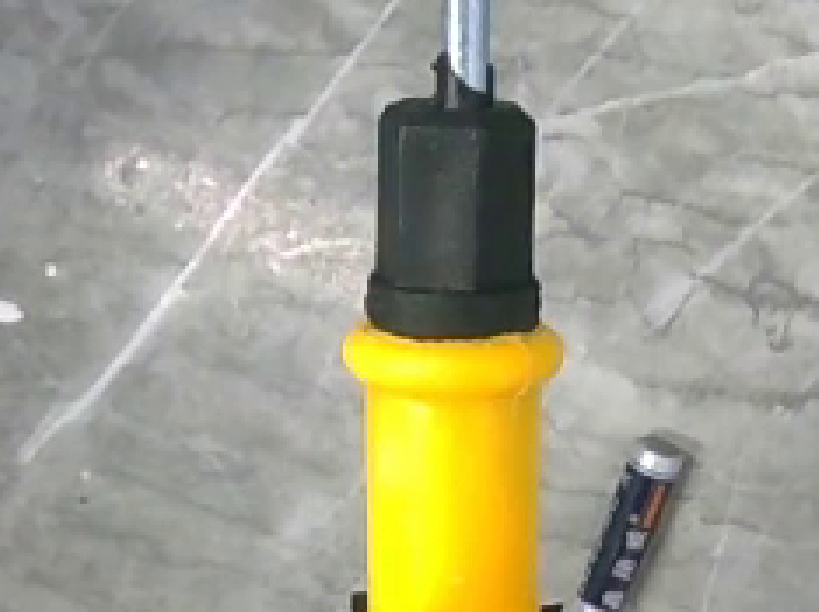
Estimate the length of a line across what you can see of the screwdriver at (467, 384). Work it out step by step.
Real size ~ 1.5 cm
Endpoints: (365, 384), (540, 384)
Size in the image = 540 - 365 = 175 px
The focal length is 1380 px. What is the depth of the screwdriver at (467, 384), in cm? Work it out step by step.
Depth = focal length * real size / size in the image = 1380 * 1.5 / 175 = 11.8 cm
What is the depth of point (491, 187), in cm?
11.2
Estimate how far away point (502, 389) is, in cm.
11.5
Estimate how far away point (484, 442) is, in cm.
11.7
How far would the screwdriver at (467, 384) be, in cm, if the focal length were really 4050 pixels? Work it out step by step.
Depth = focal length * real size / size in the image = 4050 * 1.5 / 175 = 34.7 cm
